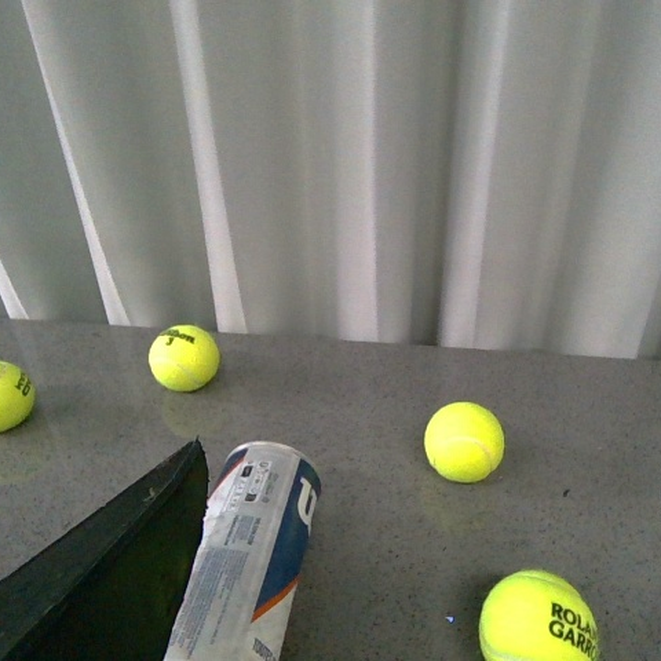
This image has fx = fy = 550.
How much approach distance remains between the fingertips and the tennis can seen at (248, 554)?
Answer:
approx. 13.8 cm
what in-plane offset gets the end effector aligned with the tennis can seen at (248, 554) in the wrist cam view
Answer:
left 8.7 cm, then down 20.2 cm
